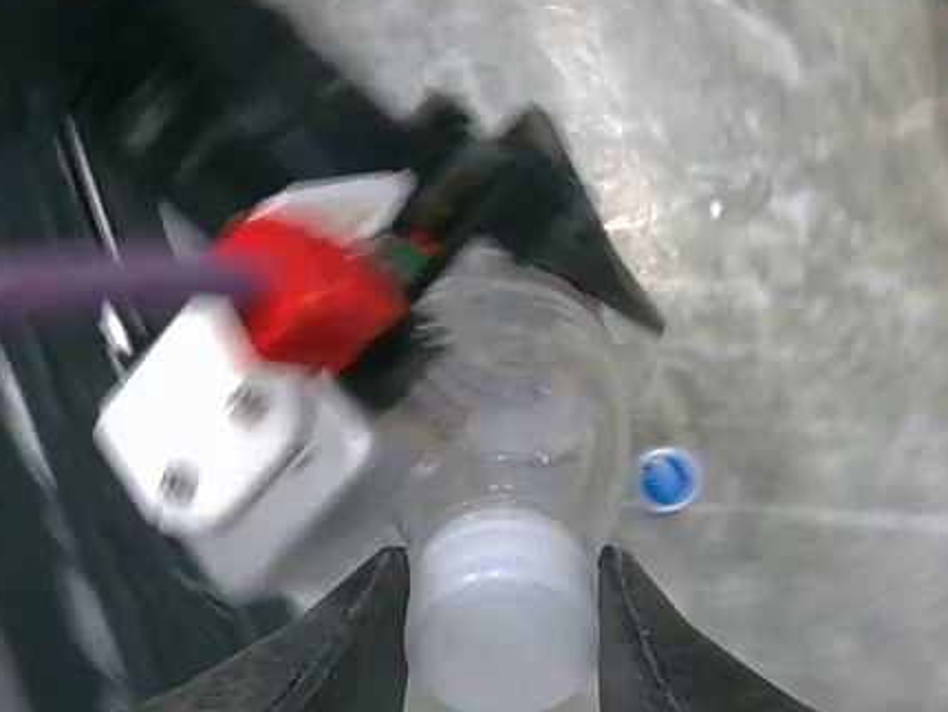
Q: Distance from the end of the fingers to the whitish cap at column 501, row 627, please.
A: Something like 2.1 cm.
